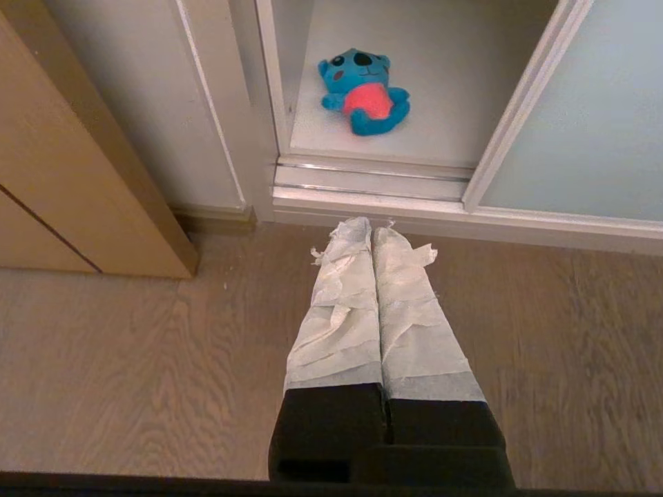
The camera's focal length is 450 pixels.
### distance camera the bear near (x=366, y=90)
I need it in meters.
Around 0.760 metres.

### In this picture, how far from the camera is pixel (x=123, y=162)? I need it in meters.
Around 0.492 metres.

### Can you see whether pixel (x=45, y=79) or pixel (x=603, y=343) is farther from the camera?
Pixel (x=603, y=343).

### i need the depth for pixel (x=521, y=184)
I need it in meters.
Around 0.705 metres.

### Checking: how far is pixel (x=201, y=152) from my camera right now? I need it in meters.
Around 0.633 metres.

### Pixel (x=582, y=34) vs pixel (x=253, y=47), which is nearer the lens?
Pixel (x=582, y=34).

